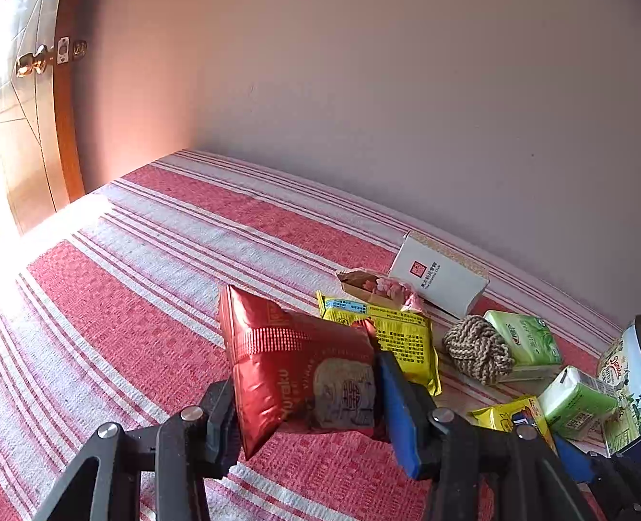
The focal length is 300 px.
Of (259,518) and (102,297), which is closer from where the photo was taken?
(259,518)

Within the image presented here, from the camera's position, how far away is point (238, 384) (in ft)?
0.25

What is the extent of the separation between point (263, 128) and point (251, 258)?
0.24 metres

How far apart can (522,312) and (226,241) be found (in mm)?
298

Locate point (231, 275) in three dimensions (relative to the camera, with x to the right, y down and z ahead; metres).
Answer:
(-0.067, 0.011, 0.215)

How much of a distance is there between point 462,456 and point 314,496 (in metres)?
0.09

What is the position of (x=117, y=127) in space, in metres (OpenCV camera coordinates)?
(-0.436, -0.297, 0.480)

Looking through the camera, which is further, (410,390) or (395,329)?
(395,329)

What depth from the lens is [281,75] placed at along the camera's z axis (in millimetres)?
329

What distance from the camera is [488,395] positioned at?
166mm

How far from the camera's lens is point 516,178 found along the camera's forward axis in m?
0.28

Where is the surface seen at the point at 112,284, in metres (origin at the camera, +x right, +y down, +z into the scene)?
(-0.157, 0.016, 0.182)

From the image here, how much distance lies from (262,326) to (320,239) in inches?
7.74

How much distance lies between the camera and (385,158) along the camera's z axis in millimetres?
340

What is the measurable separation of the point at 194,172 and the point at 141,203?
0.316 ft

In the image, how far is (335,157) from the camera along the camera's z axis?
0.36m

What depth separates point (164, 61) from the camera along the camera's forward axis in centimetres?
36.6

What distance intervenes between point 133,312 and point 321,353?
15.1cm

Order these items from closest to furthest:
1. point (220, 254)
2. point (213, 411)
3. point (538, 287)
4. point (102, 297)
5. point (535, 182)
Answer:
1. point (213, 411)
2. point (102, 297)
3. point (220, 254)
4. point (535, 182)
5. point (538, 287)

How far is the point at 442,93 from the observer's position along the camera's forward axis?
27.3cm

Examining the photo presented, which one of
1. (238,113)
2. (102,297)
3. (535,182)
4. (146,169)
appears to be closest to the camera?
(102,297)

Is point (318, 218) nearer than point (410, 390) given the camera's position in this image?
No

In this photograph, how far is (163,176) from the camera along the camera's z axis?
33.1 centimetres
